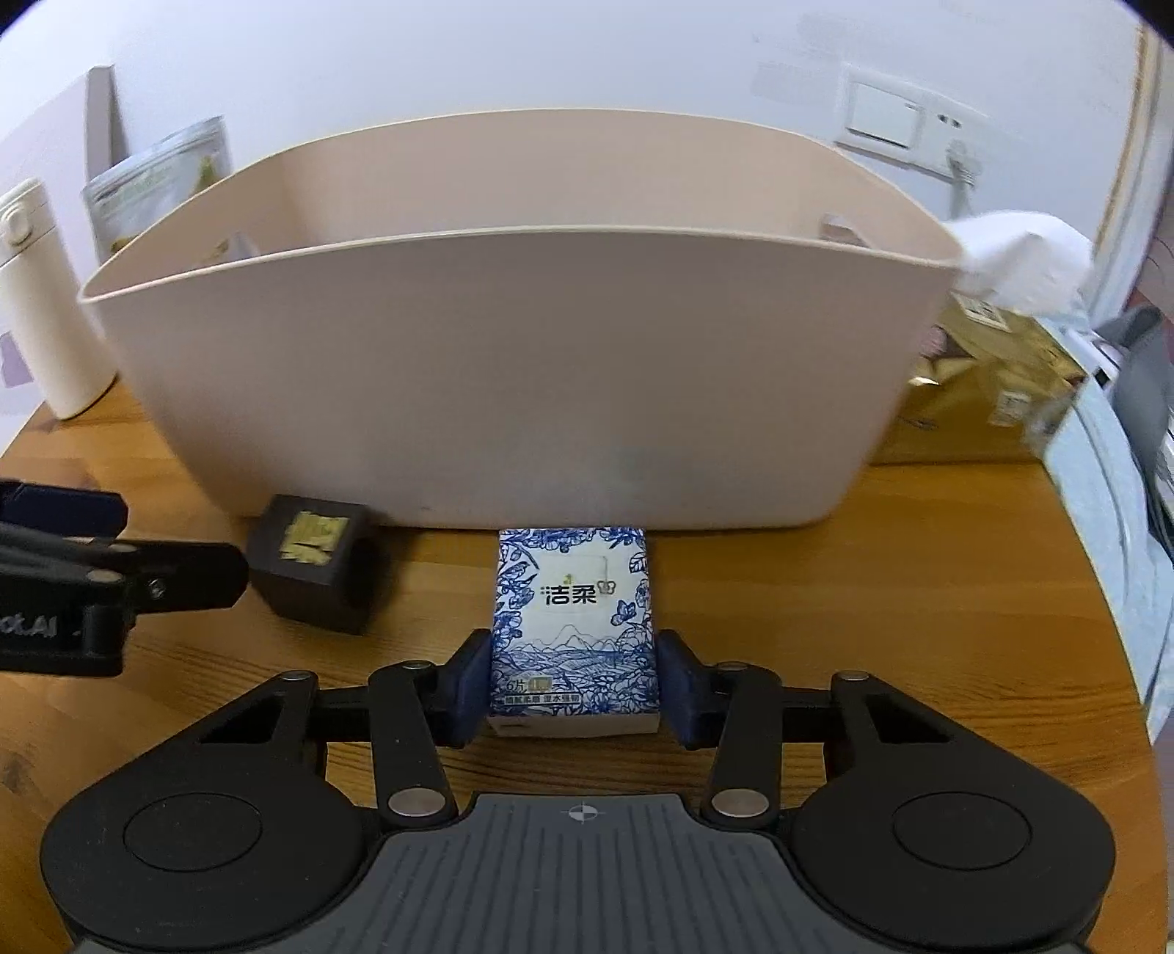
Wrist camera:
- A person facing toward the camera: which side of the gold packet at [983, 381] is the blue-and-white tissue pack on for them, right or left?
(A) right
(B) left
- A
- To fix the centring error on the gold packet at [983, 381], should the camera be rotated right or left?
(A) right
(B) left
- A
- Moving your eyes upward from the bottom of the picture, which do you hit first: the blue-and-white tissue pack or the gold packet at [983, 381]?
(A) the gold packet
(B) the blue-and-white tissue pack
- B
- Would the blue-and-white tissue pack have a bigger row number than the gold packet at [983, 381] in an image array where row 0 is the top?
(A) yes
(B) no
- A
